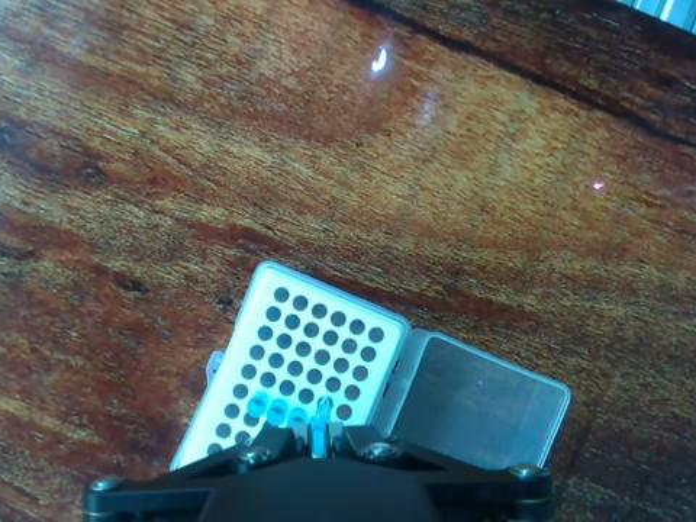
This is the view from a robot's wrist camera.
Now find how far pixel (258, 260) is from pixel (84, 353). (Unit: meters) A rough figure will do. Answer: 0.12 meters or so.
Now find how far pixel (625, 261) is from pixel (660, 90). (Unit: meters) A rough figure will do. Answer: 0.11 meters or so.
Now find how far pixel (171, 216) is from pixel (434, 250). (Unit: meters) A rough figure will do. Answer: 0.16 meters or so.
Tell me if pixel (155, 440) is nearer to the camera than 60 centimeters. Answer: Yes
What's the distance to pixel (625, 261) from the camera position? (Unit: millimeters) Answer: Its depth is about 400 millimeters.
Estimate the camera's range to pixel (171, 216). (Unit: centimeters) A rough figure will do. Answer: Estimated at 39 centimeters.
